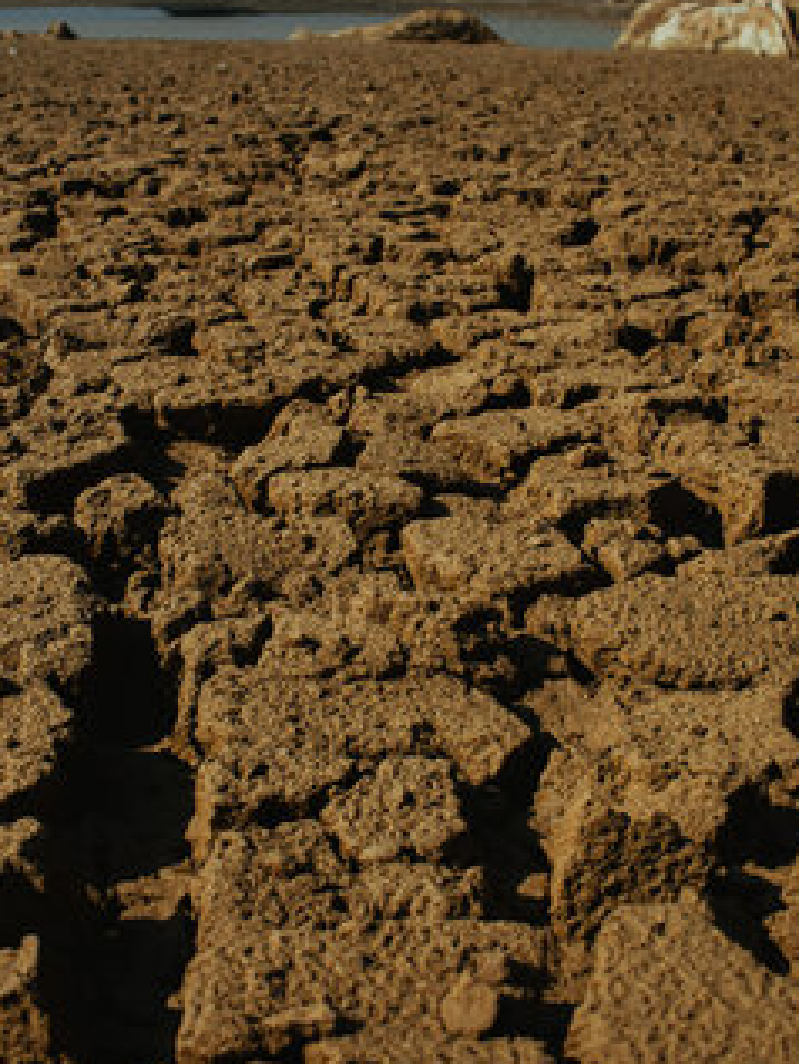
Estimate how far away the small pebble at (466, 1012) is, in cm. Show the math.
Edges: (439, 1009), (500, 1009)
Physical span ≈ 5.7 cm
Span in the image = 500 - 439 = 61 px
Focal length ≈ 1240 px
Distance from the camera = focal length · physical span / span in the image = 1240 · 5.7 / 61 = 115.9 cm
